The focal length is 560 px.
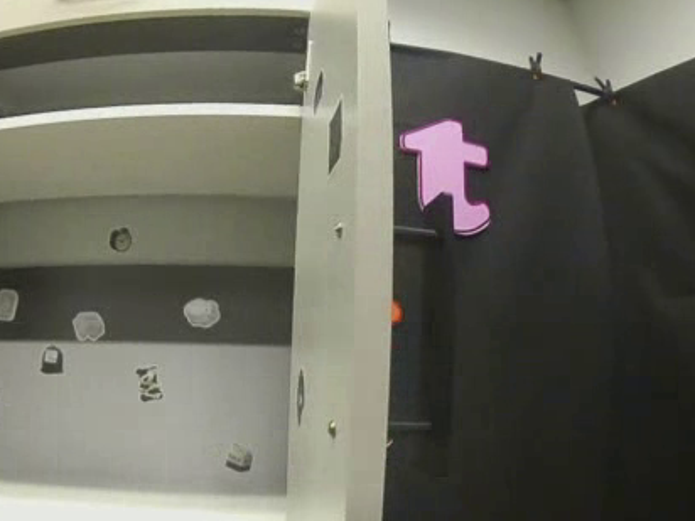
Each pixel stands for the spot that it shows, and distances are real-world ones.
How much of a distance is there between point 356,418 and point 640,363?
95.8 centimetres

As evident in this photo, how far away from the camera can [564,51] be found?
4.481 ft

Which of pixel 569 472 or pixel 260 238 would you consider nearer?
pixel 260 238

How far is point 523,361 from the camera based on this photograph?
945 millimetres

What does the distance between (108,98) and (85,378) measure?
448 millimetres

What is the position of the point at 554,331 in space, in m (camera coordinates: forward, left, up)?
(0.973, -0.397, -0.135)

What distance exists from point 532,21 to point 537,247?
919mm

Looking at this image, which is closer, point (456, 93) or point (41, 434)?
point (41, 434)

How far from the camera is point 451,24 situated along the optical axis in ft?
4.17

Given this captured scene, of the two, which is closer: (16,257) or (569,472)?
(16,257)

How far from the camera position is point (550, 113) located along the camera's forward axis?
1130 millimetres

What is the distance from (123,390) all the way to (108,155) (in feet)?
1.14

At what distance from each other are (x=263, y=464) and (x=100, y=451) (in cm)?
22.9

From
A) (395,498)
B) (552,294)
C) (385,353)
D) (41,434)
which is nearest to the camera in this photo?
(385,353)

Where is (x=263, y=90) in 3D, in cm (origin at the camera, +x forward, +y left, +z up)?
(70.2, 10.5, 27.1)

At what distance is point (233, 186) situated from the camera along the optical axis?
698 mm

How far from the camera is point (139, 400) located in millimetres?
652

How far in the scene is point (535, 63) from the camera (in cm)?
118.4

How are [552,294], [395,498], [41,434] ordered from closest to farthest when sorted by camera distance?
1. [41,434]
2. [395,498]
3. [552,294]

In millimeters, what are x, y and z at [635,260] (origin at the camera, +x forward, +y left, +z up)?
(1014, -593, 37)

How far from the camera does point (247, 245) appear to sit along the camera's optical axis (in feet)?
2.41

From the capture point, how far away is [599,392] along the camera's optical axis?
0.96 meters

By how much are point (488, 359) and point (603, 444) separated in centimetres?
32.7
